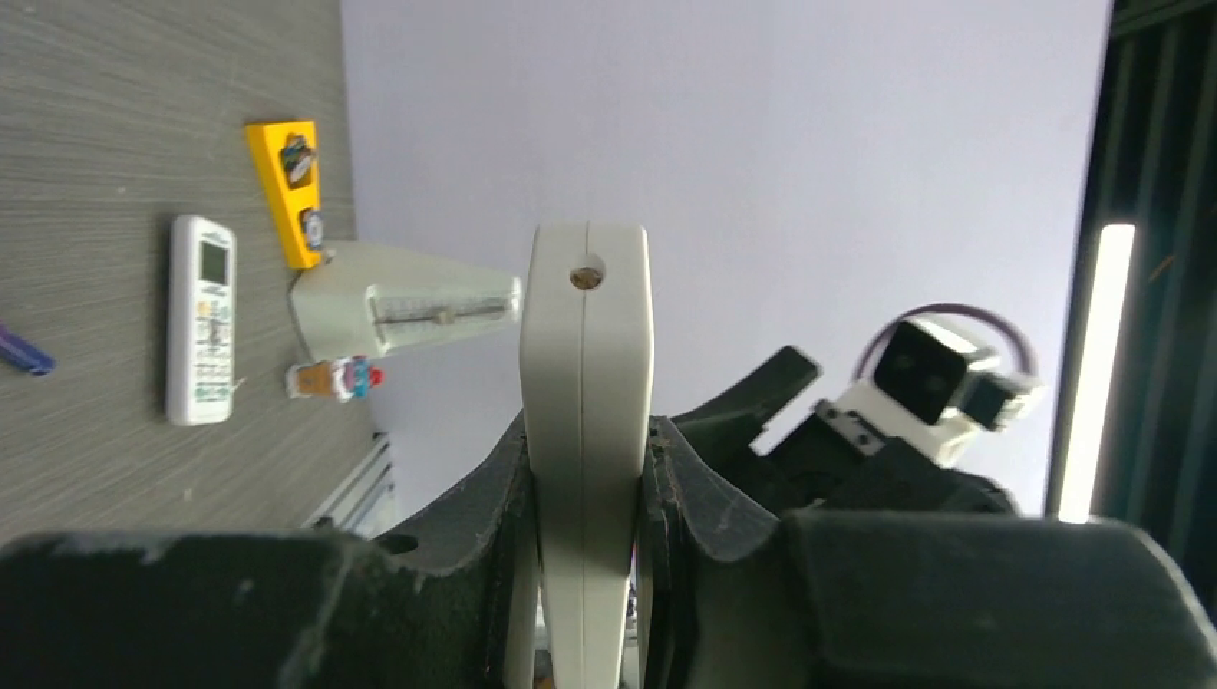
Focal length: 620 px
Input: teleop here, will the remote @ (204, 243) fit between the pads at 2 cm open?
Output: No
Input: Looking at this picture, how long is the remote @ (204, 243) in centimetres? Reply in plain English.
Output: Maybe 13.1 cm.
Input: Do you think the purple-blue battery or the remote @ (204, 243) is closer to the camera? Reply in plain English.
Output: The purple-blue battery is closer.
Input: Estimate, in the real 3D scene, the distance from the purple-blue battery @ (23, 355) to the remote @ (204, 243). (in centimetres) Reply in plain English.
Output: roughly 13.5 cm
